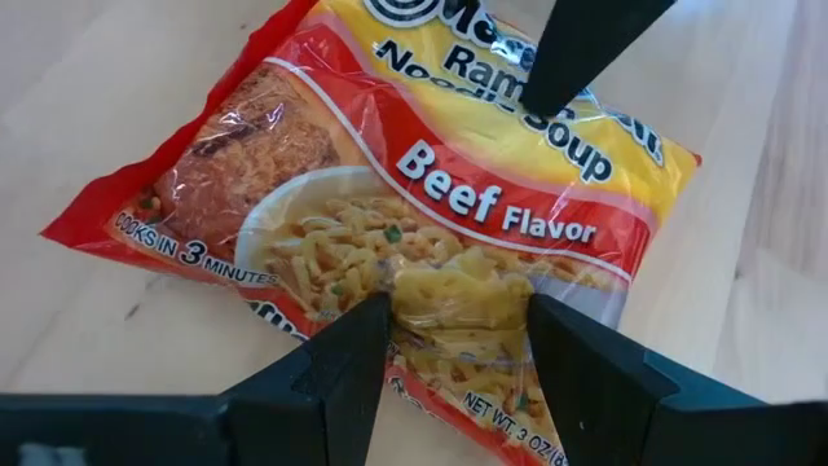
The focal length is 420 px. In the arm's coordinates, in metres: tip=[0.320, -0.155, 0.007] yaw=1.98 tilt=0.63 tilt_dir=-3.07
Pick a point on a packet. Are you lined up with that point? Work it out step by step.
Packet: pixel (364, 175)
Where the gripper would land if lowered vertically: (456, 310)
Gap right in the picture ≈ -0.026 m
Gap up in the picture ≈ 0.033 m
Picture right, in the arm's axes = (cos(yaw), sin(yaw)) = (cos(1.98), sin(1.98)) = (-0.398, 0.917)
Picture up, in the arm's axes = (-sin(yaw), cos(yaw)) = (-0.917, -0.398)
Move = gap right × picture right + gap up × picture up = -0.026 × (-0.398, 0.917) + 0.033 × (-0.917, -0.398) = (-0.020, -0.037) m
New position = tip + move = (0.320, -0.155) + (-0.020, -0.037) = (0.300, -0.192) m
Distance to move = √((-0.020)² + (-0.037)²) = 0.042 m
Lined up (within 0.02 m)? 0.042 ≥ 0.02, so no
